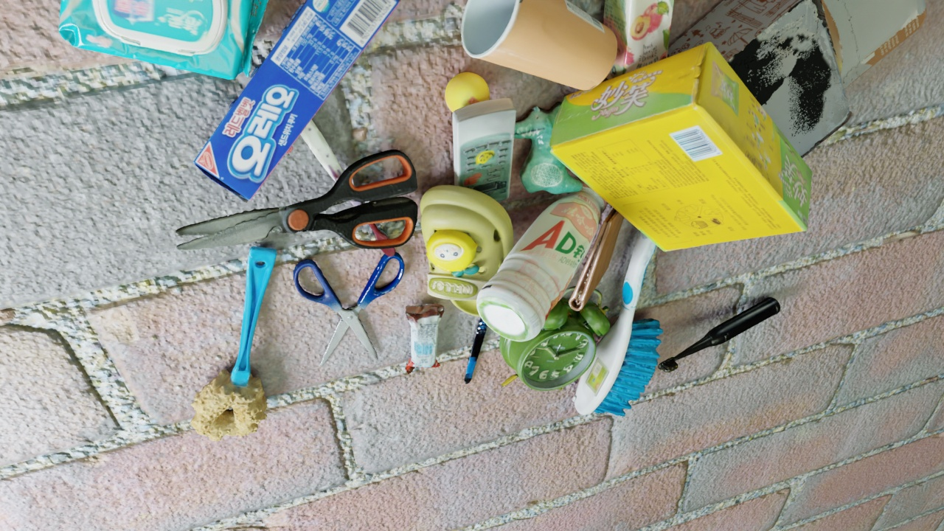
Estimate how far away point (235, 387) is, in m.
0.688
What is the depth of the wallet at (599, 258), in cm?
74.6
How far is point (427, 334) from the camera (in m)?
0.773
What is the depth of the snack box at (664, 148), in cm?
64.2
